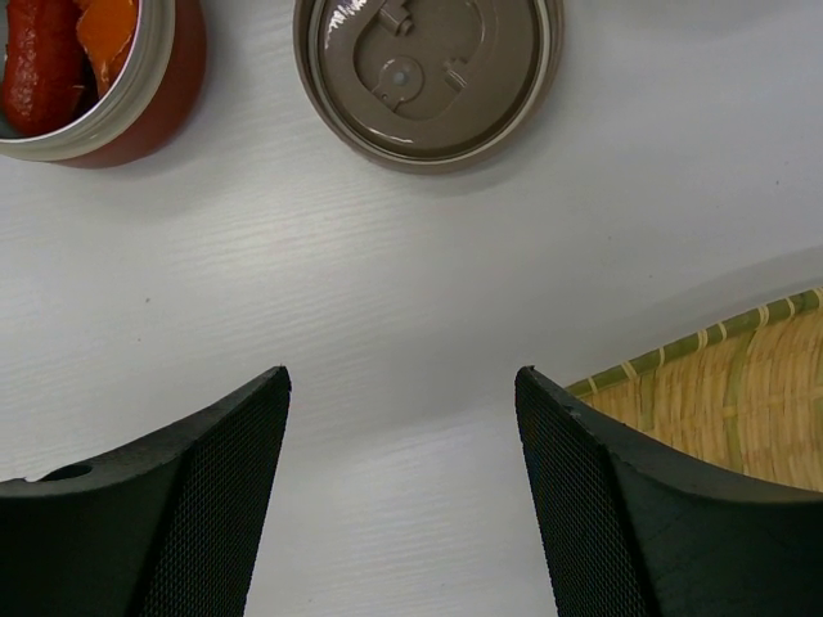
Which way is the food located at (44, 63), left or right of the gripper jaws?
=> Left.
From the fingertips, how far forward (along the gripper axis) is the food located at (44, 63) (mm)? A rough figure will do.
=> Estimated 133 millimetres.
